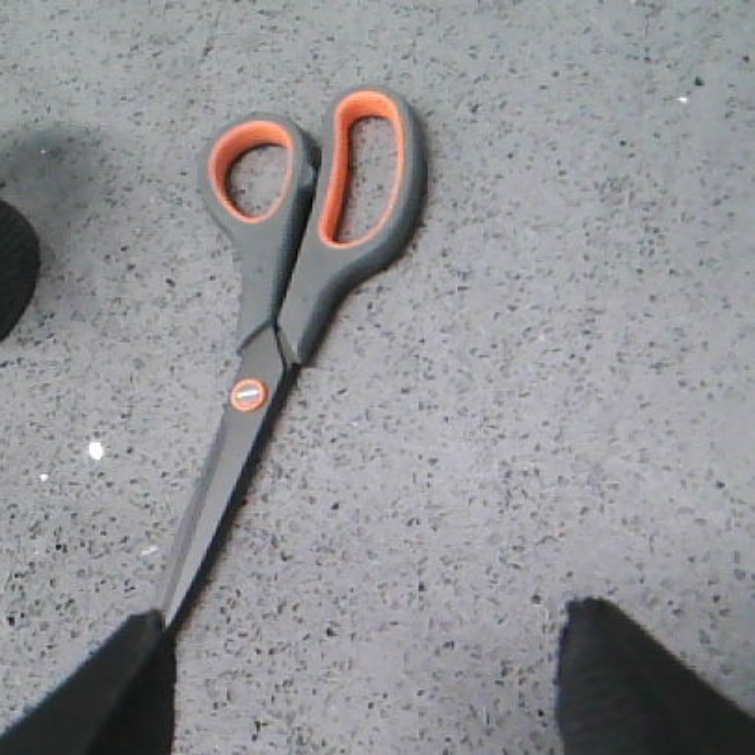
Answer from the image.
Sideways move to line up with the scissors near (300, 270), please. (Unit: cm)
Left: 2.1 cm
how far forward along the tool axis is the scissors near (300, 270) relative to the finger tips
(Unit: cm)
Roughly 18.6 cm
